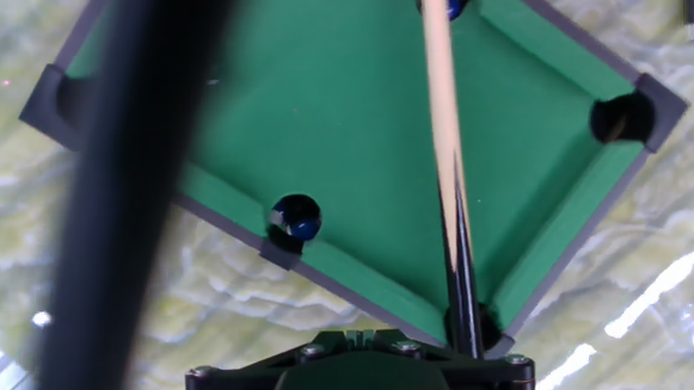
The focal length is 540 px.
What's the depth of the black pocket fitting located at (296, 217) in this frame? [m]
0.391

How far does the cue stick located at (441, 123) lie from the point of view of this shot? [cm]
33.5

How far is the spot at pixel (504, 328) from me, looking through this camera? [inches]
14.9

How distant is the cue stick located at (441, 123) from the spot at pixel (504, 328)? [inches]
6.1

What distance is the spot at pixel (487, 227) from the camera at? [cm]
38.0

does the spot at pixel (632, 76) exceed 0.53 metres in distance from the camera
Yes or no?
no

